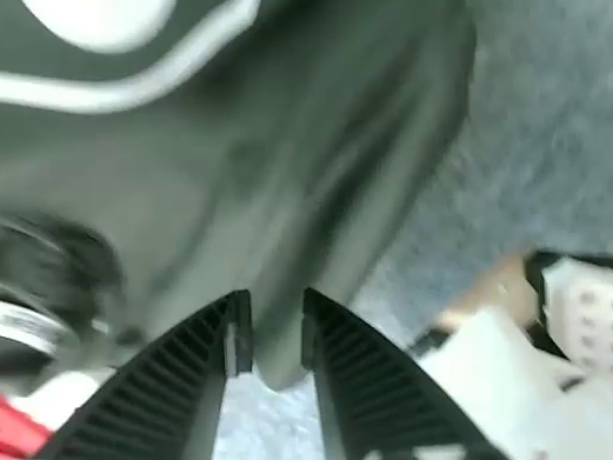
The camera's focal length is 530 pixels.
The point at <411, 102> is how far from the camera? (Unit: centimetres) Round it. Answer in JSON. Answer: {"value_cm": 17}
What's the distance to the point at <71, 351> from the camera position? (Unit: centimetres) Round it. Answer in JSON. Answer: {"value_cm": 17}
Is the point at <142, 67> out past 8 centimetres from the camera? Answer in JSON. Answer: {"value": true}
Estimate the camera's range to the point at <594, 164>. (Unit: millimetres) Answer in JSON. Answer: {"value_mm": 178}
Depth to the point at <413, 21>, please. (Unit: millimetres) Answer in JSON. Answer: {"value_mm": 161}
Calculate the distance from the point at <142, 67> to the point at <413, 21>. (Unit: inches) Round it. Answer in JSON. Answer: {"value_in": 3}
